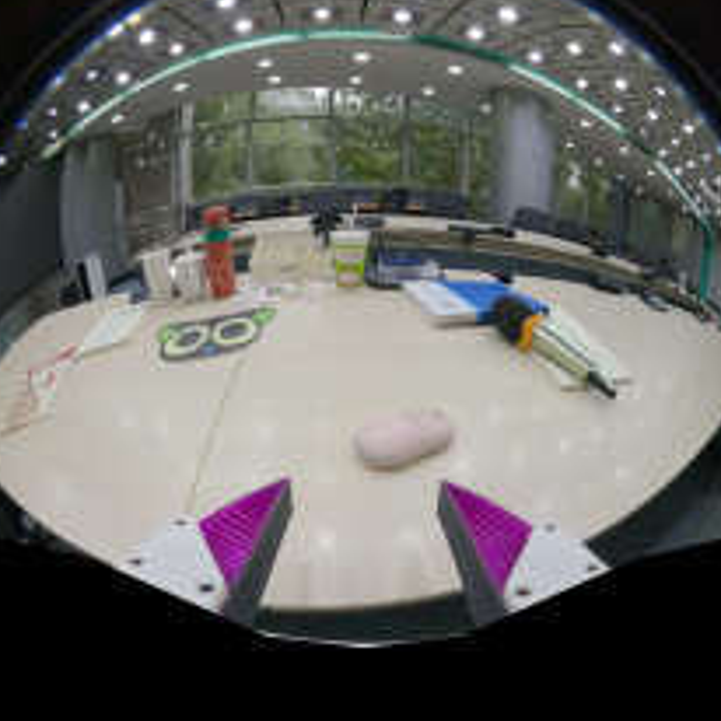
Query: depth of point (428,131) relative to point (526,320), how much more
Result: Around 3.76 metres
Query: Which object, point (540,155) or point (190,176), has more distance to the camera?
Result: Point (190,176)
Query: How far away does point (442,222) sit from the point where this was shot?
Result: Around 2.14 metres
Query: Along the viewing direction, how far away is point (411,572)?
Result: Around 0.19 metres
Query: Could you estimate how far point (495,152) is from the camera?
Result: Around 3.25 metres
